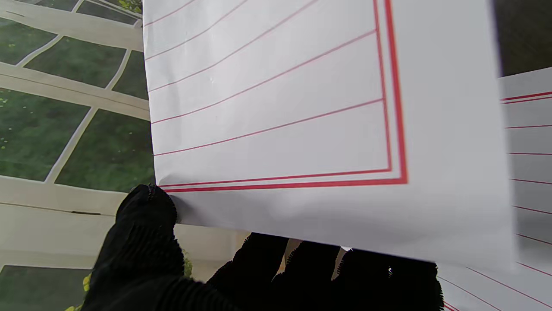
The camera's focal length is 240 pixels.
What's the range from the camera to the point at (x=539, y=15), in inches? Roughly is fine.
5 in
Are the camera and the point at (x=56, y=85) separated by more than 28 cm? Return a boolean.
true
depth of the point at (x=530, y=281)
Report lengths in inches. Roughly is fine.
5 in
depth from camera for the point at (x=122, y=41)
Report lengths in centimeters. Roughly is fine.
68 cm
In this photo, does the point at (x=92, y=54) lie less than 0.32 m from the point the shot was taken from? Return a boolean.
false
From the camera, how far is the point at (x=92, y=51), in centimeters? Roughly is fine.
61 cm
